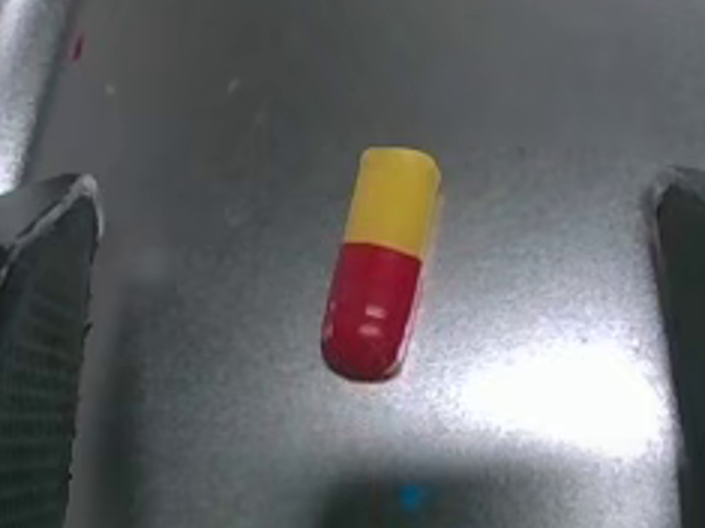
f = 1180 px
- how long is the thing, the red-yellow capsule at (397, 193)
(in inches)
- 0.8 in
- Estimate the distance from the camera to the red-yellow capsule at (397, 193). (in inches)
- 4.1 in
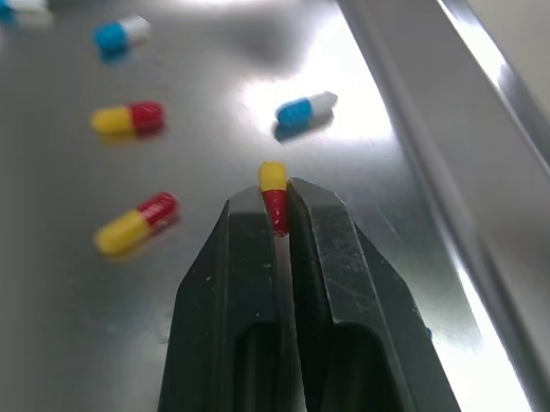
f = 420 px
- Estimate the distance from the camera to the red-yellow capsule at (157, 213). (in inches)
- 4.5 in
